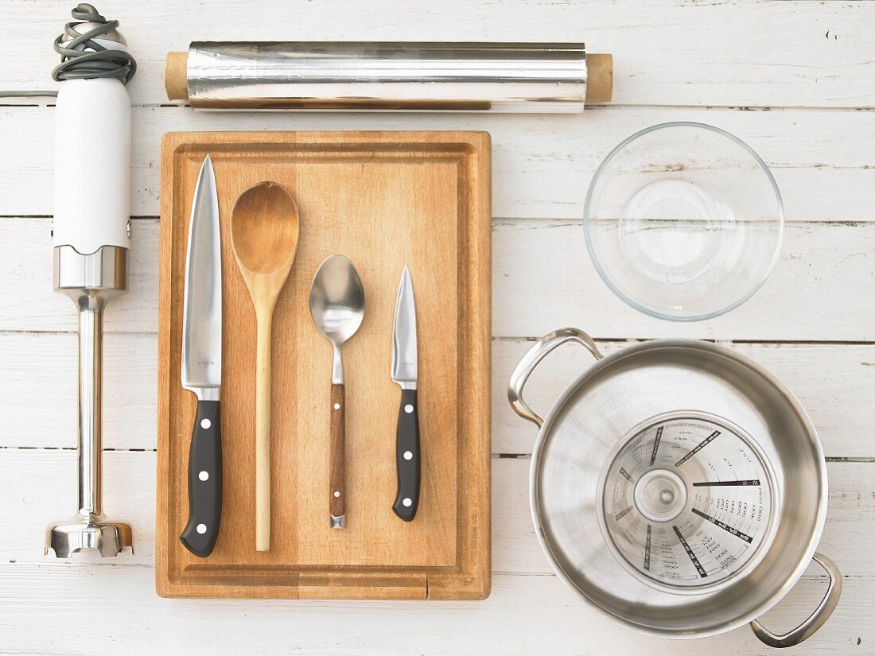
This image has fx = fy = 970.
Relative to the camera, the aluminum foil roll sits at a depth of 71.3 cm.
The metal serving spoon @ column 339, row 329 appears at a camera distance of 72.0 cm.
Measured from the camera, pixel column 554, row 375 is 73.0 cm away.
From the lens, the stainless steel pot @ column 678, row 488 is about 69.8 cm away.
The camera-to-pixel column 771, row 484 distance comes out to 67.9 cm.
